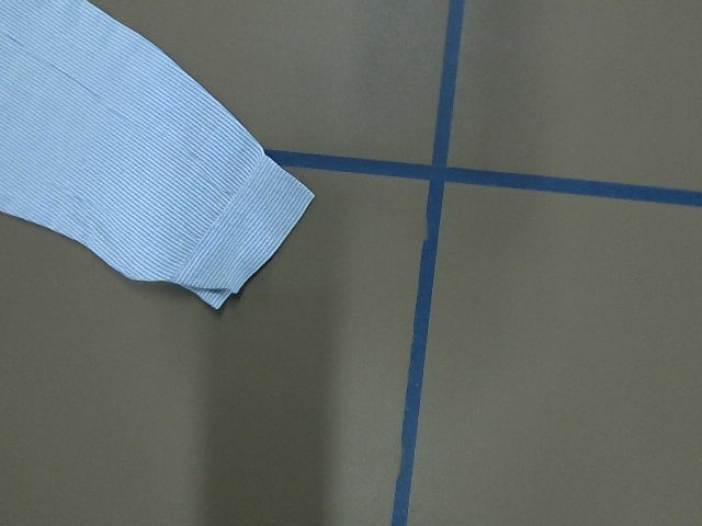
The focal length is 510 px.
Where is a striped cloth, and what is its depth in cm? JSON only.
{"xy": [123, 158], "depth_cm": 35.2}
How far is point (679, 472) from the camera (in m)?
0.331
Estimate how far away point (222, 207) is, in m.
0.346
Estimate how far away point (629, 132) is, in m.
0.334
